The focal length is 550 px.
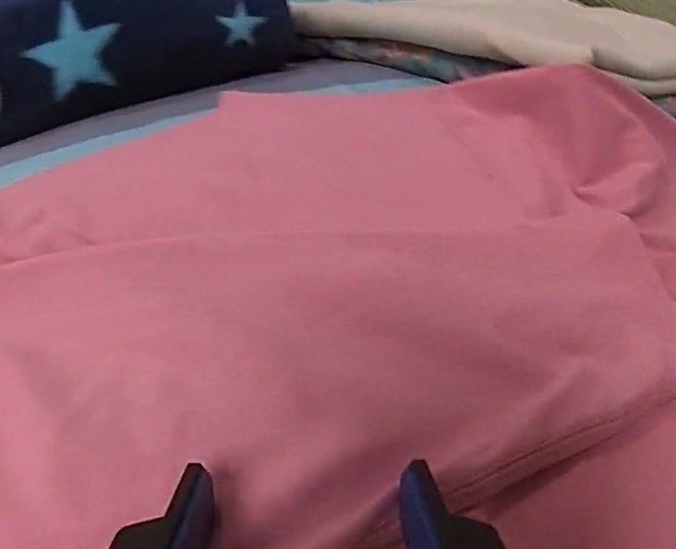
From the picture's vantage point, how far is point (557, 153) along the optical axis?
236 mm

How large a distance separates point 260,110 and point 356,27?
0.14 metres

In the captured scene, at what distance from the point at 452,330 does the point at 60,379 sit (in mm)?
117

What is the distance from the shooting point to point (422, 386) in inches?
5.84

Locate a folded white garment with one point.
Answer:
(530,27)

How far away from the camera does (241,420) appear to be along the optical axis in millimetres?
137

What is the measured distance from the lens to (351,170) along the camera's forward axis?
0.22 metres

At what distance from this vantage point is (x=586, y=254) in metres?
0.20

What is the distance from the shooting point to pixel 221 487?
122mm

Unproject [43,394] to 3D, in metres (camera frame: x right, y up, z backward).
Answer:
(-0.082, -0.032, -0.135)

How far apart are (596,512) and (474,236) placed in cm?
10.6

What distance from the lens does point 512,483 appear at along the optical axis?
0.13 metres

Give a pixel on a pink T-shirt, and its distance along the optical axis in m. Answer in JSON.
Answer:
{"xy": [173, 366], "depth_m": 0.148}

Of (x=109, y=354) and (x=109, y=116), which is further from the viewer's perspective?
(x=109, y=116)

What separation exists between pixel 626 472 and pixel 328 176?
0.15 m

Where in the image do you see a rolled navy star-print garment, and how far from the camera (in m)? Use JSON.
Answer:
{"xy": [30, 62], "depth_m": 0.260}

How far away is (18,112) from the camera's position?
275 mm

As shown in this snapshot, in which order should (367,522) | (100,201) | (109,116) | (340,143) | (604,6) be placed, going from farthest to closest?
1. (604,6)
2. (109,116)
3. (340,143)
4. (100,201)
5. (367,522)

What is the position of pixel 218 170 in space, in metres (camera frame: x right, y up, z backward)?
(-0.047, 0.042, -0.213)

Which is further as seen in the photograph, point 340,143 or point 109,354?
point 340,143
